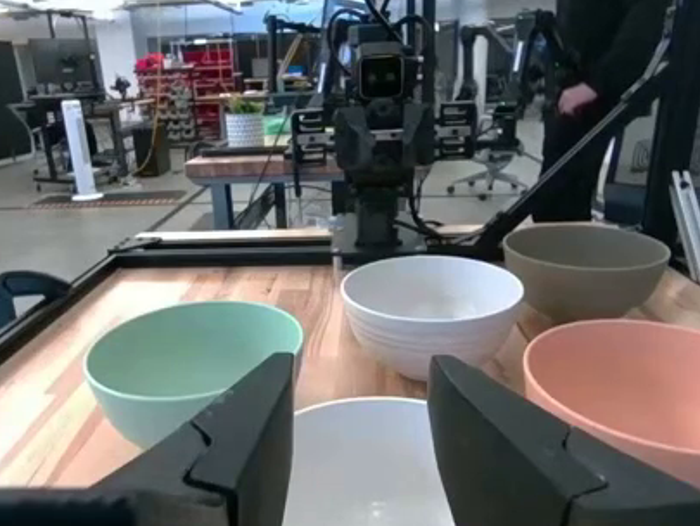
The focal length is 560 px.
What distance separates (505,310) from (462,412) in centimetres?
34.6

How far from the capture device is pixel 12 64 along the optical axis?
5.181 meters

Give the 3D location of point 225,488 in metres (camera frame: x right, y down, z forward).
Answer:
(-0.013, 0.024, 0.057)

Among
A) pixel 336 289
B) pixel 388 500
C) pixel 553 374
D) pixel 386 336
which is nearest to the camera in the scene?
pixel 388 500

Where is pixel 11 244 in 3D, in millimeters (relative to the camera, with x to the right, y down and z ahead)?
(-2498, -134, 3979)

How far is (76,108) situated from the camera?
4.850 m

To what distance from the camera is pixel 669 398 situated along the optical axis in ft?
1.192

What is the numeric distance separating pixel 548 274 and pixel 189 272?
460 mm

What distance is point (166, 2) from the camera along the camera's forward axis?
16.255ft

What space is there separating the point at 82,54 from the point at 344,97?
5.295 metres

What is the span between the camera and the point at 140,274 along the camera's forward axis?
2.447 feet

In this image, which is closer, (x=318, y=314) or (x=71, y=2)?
(x=318, y=314)

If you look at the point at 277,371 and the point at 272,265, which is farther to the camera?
the point at 272,265

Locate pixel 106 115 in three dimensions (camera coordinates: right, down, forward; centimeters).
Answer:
(-227.6, -137.5, 513.8)

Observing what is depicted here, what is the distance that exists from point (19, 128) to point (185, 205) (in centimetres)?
218.3

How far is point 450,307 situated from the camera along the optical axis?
1.732 ft

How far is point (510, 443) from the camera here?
7.2 centimetres

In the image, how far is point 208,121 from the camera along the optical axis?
5.330m

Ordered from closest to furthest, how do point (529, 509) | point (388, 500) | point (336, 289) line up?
point (529, 509) < point (388, 500) < point (336, 289)

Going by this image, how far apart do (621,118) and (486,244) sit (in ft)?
0.713

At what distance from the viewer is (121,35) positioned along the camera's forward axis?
16.759ft

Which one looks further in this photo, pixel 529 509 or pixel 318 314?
pixel 318 314

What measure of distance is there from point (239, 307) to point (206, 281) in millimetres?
299
